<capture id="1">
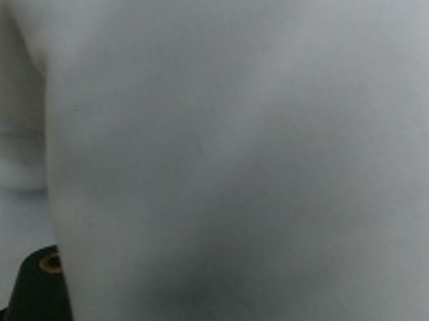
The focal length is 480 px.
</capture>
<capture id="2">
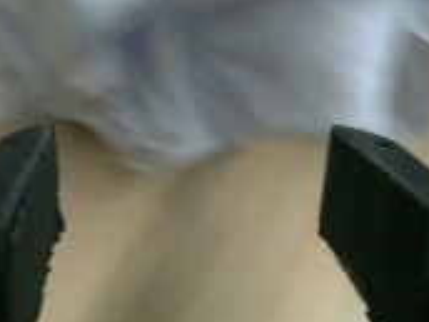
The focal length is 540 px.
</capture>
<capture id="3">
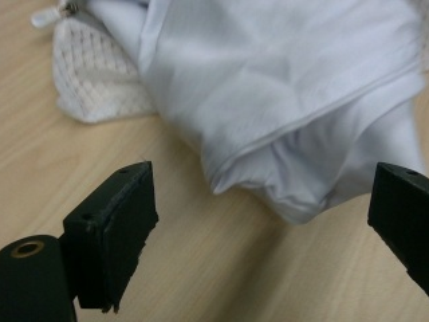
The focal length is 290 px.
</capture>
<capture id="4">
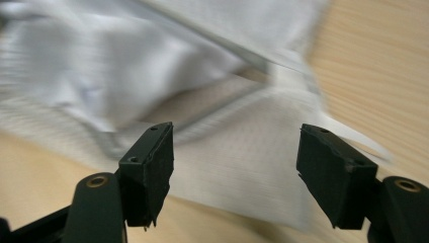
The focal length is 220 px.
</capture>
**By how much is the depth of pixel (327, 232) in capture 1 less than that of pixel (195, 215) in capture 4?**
0.088 meters.

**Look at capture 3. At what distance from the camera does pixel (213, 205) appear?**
0.154 meters.

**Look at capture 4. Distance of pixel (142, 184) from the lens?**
0.065 meters.

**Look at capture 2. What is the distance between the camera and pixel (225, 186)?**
0.176 meters.

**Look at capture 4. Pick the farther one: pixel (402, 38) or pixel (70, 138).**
Pixel (402, 38).

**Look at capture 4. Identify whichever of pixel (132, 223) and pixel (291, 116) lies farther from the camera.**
Pixel (291, 116).

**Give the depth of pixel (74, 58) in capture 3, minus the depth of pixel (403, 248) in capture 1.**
0.132 meters.

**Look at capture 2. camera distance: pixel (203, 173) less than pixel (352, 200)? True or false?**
False.

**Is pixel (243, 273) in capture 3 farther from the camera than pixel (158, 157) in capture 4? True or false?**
True.

